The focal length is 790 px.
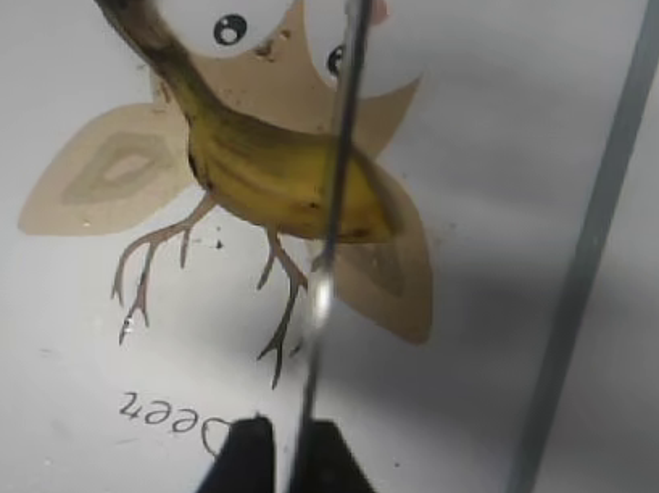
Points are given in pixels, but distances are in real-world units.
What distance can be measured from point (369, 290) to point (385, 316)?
0.010 m

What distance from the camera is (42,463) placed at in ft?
0.856

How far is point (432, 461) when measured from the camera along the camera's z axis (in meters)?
0.262

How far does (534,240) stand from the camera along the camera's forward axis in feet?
0.854

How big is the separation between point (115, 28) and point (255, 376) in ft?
0.396

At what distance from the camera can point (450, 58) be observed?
10.18 inches

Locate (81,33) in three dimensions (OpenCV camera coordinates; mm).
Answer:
(-81, -70, 257)

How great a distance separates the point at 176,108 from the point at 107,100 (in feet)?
0.076

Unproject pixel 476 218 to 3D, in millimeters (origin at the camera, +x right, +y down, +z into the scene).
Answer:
(47, -9, 260)

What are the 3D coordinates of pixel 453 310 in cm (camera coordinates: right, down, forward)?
(4.0, 2.1, 26.1)

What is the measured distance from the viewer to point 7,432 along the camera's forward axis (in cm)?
26.1

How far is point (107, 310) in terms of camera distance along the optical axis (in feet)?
0.850

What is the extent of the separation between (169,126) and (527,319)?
0.433 ft

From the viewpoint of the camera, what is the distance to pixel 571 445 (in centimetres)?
26.4

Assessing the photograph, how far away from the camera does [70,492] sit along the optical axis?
0.857 feet

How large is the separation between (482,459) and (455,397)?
0.88 inches

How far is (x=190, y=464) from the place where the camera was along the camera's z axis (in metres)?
0.261
